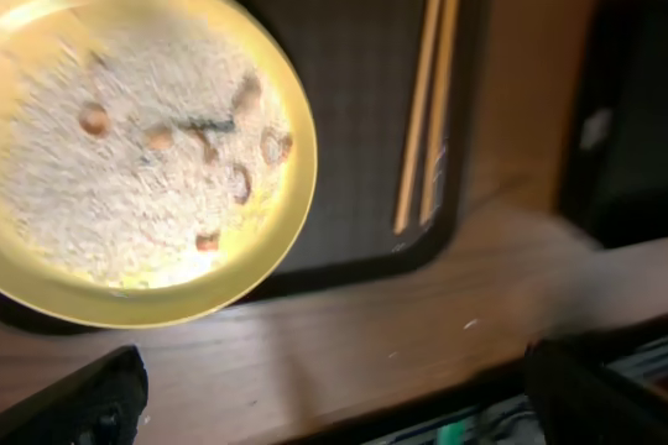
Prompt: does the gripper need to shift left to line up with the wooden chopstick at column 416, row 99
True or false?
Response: False

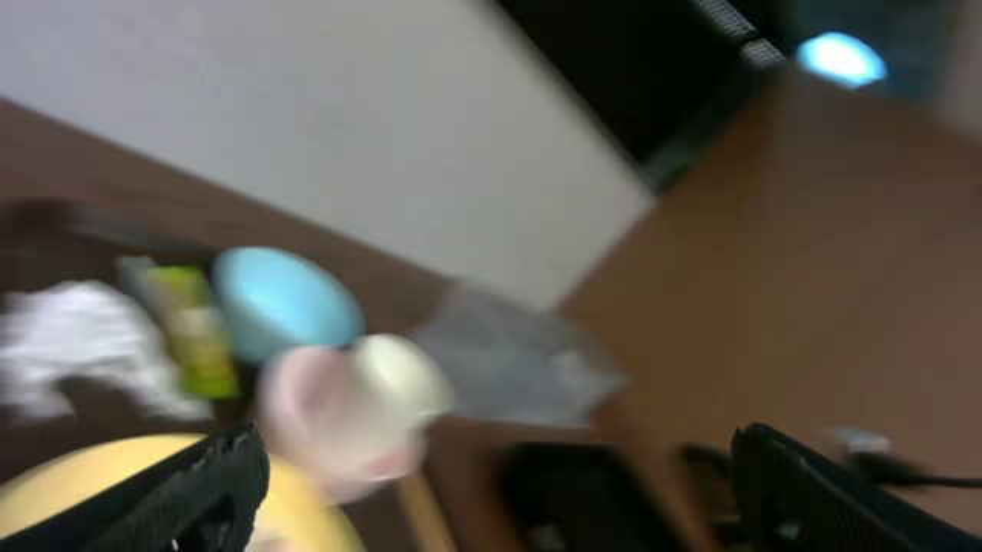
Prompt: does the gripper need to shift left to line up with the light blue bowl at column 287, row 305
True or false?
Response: True

